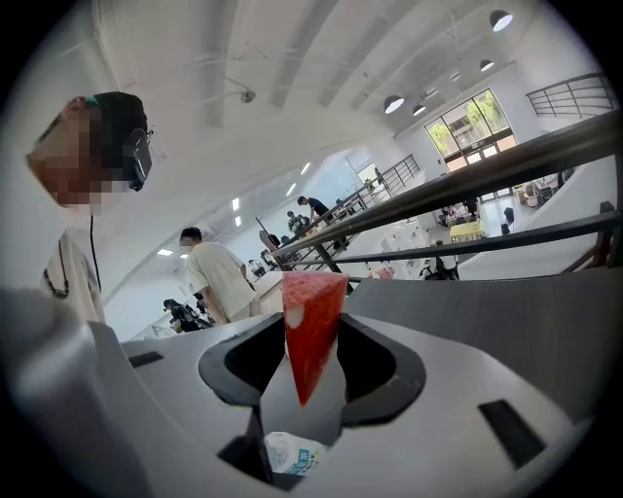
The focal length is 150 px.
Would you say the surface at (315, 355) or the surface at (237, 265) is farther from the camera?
the surface at (237, 265)

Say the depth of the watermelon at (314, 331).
8.3 cm

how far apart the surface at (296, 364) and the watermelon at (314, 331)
2.5 cm

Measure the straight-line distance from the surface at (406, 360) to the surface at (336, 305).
5.3 cm

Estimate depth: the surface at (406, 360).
4.6 cm

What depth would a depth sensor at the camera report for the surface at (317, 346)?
8.3 cm

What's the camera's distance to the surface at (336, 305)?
9.2 cm

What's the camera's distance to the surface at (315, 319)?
8.3 cm

